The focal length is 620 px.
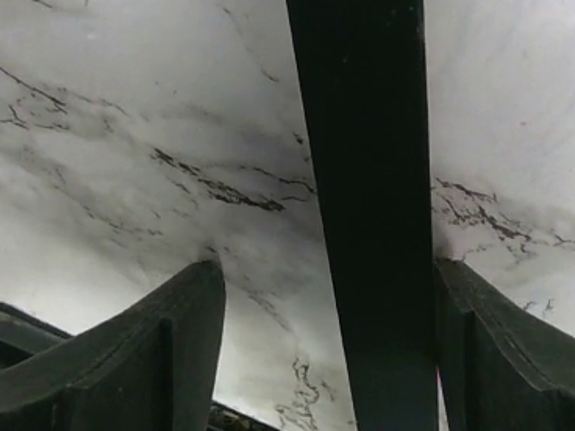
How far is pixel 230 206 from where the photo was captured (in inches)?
5.57

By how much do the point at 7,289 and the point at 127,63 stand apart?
76 millimetres

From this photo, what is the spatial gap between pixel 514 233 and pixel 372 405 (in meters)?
0.06

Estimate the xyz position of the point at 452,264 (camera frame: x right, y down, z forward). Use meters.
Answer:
(0.037, 0.011, 0.135)

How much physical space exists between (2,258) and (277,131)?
0.255 ft

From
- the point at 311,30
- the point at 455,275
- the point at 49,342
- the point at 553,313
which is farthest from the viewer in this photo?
the point at 49,342

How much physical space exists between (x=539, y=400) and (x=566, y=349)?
24mm

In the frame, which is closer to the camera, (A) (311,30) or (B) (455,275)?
(A) (311,30)

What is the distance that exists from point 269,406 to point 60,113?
0.11 metres

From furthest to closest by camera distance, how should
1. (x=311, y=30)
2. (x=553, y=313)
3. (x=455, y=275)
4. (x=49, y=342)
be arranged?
(x=49, y=342), (x=553, y=313), (x=455, y=275), (x=311, y=30)

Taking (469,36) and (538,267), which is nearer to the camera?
(469,36)

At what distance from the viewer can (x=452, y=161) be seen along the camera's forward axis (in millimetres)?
129

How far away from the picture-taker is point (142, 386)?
0.09 m

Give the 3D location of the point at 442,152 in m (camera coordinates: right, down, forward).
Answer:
(0.033, -0.014, 0.128)

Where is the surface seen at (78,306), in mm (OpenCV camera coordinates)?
(-53, 24, 166)

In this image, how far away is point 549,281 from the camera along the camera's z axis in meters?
0.15

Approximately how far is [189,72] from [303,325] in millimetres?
76

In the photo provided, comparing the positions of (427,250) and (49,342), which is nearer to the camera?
(427,250)

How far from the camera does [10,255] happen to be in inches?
6.12

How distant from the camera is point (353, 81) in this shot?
0.349 ft

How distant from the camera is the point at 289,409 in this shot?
7.41 inches

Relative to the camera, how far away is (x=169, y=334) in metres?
0.11

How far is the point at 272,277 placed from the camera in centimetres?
15.4
